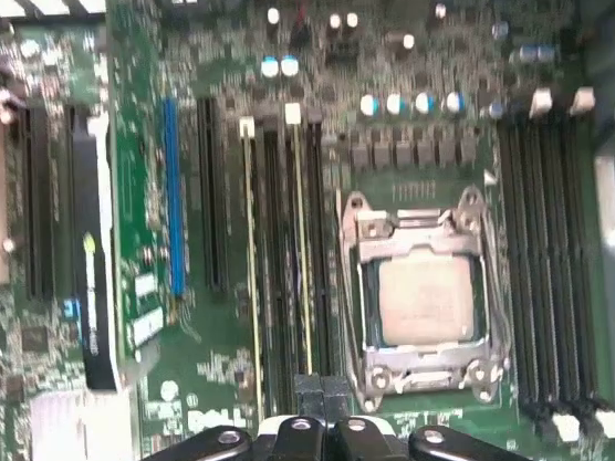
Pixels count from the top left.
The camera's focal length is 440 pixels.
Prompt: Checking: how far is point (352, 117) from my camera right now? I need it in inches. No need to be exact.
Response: 8

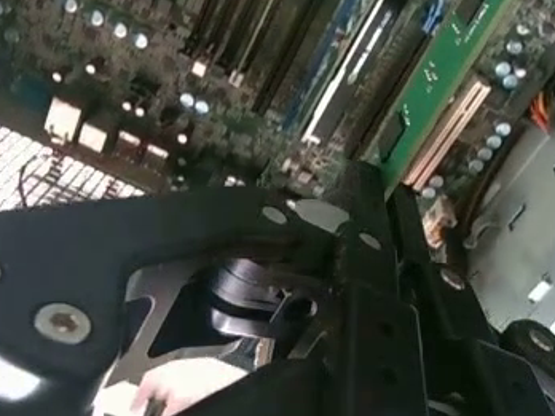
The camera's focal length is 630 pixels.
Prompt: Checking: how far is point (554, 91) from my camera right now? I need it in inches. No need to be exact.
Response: 13

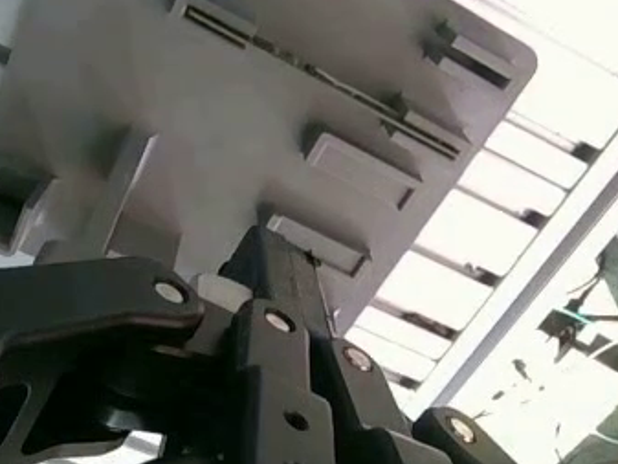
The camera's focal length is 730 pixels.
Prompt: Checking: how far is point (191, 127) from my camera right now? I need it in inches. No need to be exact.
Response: 14

